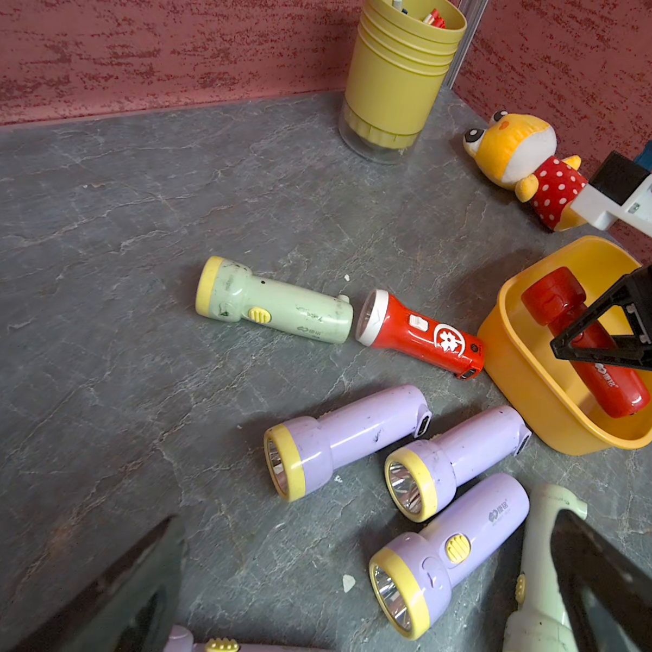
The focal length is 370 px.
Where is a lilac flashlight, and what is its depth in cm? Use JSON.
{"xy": [422, 564], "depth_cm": 21.3}
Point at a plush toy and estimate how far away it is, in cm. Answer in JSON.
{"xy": [512, 148], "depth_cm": 49.1}
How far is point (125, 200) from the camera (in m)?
0.34
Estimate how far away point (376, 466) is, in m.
0.28
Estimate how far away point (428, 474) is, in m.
0.24
